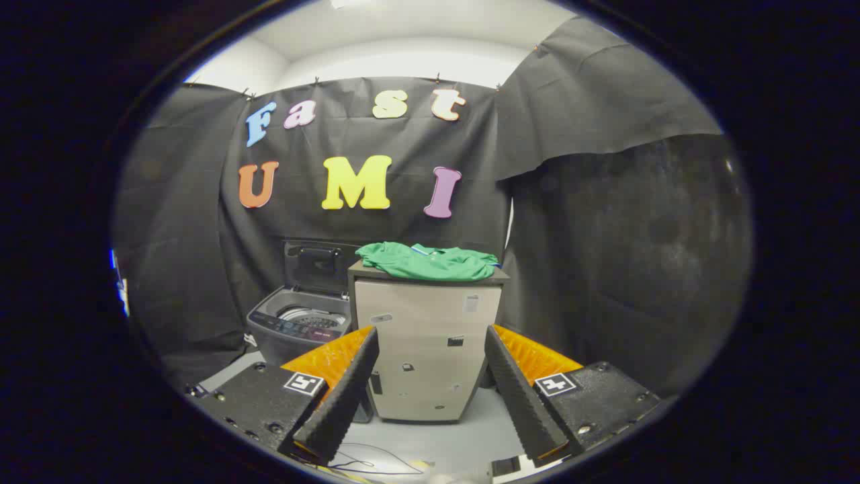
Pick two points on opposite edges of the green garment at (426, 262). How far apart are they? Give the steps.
Physical size ≈ 34.0 cm
Opposite edges: (361, 257), (493, 268)
Size in pixels = √((493 − 361)² + (268 − 257)²) = 132 px
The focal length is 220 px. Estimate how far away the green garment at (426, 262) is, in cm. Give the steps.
Depth = focal length × physical size / size in pixels = 220 × 34.0 / 132 = 56.7 cm
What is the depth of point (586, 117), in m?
0.420
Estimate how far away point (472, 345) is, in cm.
55.1
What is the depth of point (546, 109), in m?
0.583
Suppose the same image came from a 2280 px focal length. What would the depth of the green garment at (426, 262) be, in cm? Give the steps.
Depth = focal length × physical size / size in pixels = 2280 × 34.0 / 132 = 587.3 cm
